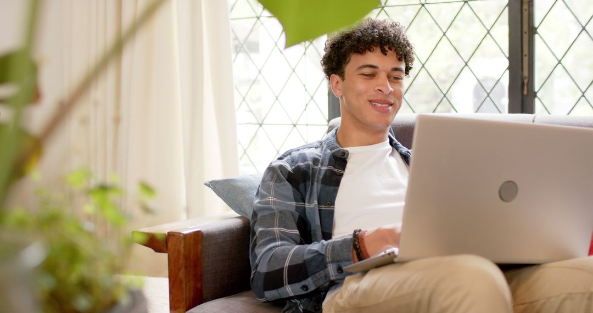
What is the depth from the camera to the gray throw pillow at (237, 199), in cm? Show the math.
Edge pixels: (204, 183), (260, 183)
Real size across the line of sight: about 16.5 cm
Size in pixels = 260 - 204 = 56 px
Focal length: about 630 px
Depth = focal length * real size / size in pixels = 630 * 16.5 / 56 = 185.6 cm
